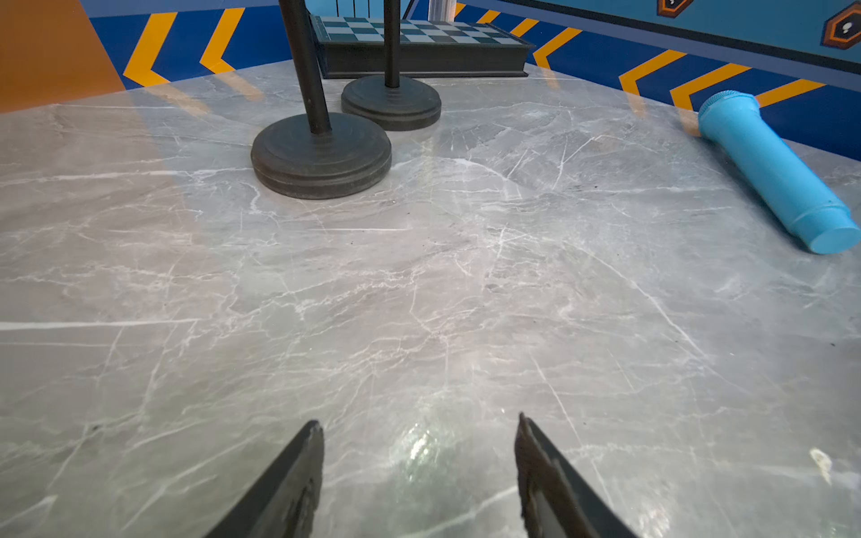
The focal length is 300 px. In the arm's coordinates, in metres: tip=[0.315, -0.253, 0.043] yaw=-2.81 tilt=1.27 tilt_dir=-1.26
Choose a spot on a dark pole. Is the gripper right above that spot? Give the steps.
Dark pole: pixel (321, 114)
Going straight down, the gripper lands at: (414, 465)
Error right in the picture ≈ -0.082 m
Error up in the picture ≈ 0.214 m
Picture right, in the arm's axes = (cos(yaw), sin(yaw)) = (cos(-2.81), sin(-2.81)) = (-0.946, -0.326)
Picture up, in the arm's axes = (-sin(yaw), cos(yaw)) = (0.326, -0.946)
Move = error right × picture right + error up × picture up = -0.082 × (-0.946, -0.326) + 0.214 × (0.326, -0.946) = (0.147, -0.176) m
Goal = tip + move = (0.315, -0.253) + (0.147, -0.176) = (0.462, -0.429) m
Distance to move = √(0.147² + (-0.176)²) = 0.229 m
Lined up (within 0.02 m)? 0.229 ≥ 0.02, so no
